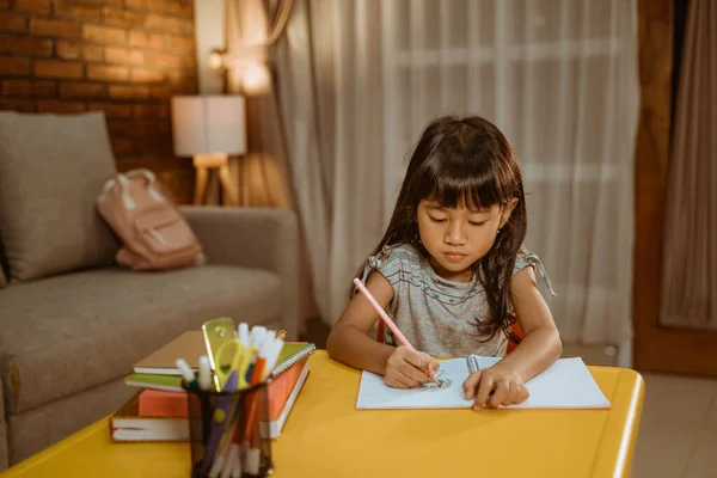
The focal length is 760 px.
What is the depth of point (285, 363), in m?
0.971
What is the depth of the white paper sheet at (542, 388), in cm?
105.6
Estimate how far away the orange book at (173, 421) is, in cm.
92.9
